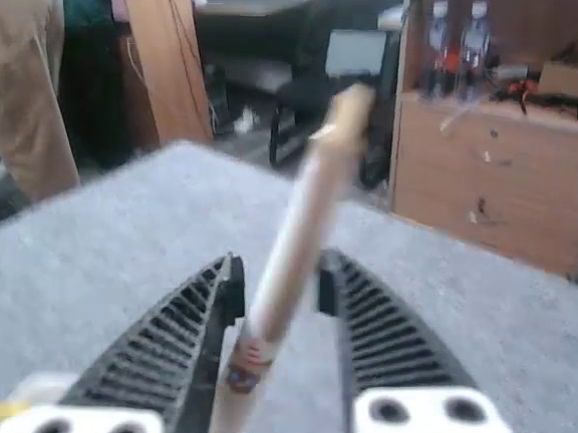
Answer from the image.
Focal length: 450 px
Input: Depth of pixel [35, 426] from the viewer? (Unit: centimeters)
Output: 7.1 cm.
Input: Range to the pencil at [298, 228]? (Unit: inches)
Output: 4.5 in.
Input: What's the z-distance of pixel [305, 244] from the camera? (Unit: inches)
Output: 4.5 in.
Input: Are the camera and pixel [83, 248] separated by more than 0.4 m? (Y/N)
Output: Y.
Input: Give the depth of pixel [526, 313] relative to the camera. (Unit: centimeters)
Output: 43.0 cm.
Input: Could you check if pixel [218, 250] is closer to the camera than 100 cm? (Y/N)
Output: Y.
